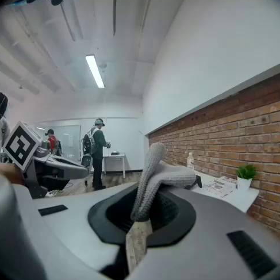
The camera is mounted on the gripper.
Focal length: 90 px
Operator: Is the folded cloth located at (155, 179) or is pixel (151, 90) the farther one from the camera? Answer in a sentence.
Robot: Of the folded cloth located at (155, 179) and pixel (151, 90), the camera is farther from pixel (151, 90).
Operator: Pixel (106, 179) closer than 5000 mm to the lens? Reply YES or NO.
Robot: YES
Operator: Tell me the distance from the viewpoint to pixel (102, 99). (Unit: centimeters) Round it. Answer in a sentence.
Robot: Pixel (102, 99) sits 320 cm from the camera.
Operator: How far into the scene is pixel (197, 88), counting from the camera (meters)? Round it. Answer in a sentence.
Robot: Relative to the camera, pixel (197, 88) sits at a depth of 0.66 m.
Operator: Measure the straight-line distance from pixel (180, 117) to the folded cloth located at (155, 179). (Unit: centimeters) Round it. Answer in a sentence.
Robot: From pixel (180, 117) to the folded cloth located at (155, 179) it is 117 cm.
